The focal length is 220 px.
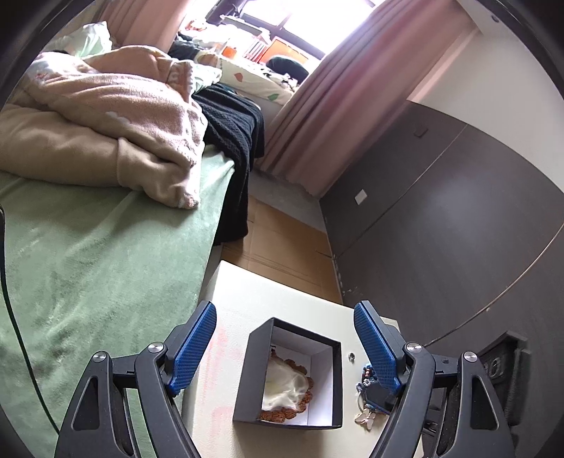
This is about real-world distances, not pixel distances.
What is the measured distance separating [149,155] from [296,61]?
5.220 feet

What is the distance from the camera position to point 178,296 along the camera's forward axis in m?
0.23

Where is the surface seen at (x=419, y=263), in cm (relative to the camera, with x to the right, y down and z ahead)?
(58.1, 8.1, 79.8)

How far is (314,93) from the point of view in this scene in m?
1.13

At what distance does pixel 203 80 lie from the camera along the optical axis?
724 millimetres

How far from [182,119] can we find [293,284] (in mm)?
844

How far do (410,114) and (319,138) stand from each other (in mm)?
700

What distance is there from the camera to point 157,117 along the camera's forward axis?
0.27 metres

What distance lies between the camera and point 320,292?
42.49 inches

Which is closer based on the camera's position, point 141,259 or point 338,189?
point 141,259

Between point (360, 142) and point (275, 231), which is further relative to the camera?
point (360, 142)

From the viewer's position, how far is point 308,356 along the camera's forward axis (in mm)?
270

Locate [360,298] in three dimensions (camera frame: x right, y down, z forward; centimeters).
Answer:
(38.4, 27.3, 102.5)

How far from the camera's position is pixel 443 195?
0.78m

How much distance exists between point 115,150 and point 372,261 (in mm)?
1110

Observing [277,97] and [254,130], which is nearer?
[254,130]

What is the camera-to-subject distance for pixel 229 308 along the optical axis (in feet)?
0.86

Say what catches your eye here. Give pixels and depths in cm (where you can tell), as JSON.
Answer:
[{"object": "flimsy white pouch", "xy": [286, 386], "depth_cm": 20.4}, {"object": "cream table", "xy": [247, 292], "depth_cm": 29.5}, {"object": "brown beaded bracelet", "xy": [303, 379]}]
